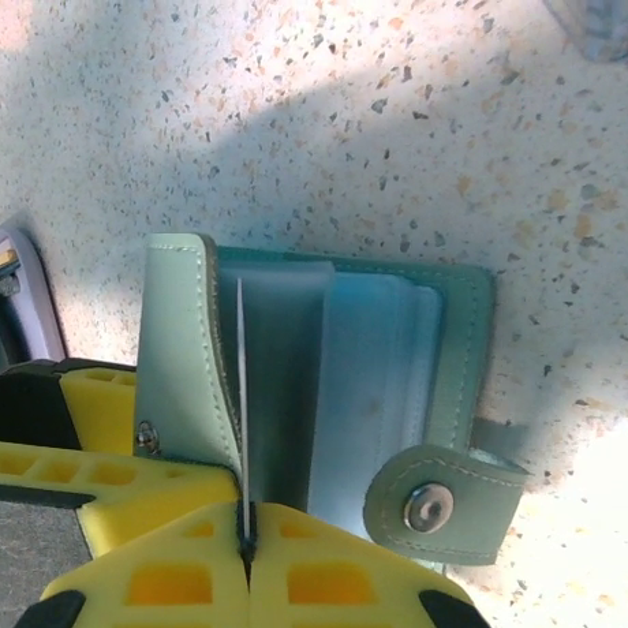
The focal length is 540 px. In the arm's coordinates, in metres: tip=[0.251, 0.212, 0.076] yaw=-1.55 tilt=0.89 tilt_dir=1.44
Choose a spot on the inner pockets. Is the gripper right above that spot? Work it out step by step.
Inner pockets: pixel (362, 369)
Spot straight below the gripper: (443, 421)
Gap right in the picture ≈ -0.016 m
Gap up in the picture ≈ 0.011 m
Picture right, in the arm's axes = (cos(yaw), sin(yaw)) = (cos(-1.55), sin(-1.55)) = (0.021, -1.000)
Picture up, in the arm's axes = (-sin(yaw), cos(yaw)) = (1.000, 0.021)
Move = gap right × picture right + gap up × picture up = -0.016 × (0.021, -1.000) + 0.011 × (1.000, 0.021) = (0.011, 0.016) m
Target = tip + move = (0.251, 0.212) + (0.011, 0.016) = (0.262, 0.228) m
Distance to move = √(0.011² + 0.016²) = 0.019 m
Lined up (within 0.02 m)? 0.019 < 0.02, so yes
